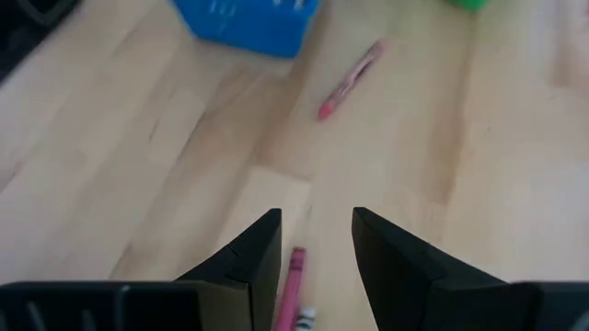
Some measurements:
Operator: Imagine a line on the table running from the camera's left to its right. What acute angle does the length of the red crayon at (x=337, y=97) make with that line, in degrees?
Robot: 54°.
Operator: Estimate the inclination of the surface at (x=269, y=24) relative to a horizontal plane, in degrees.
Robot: 80°.
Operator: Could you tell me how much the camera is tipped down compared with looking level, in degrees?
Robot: 66°.
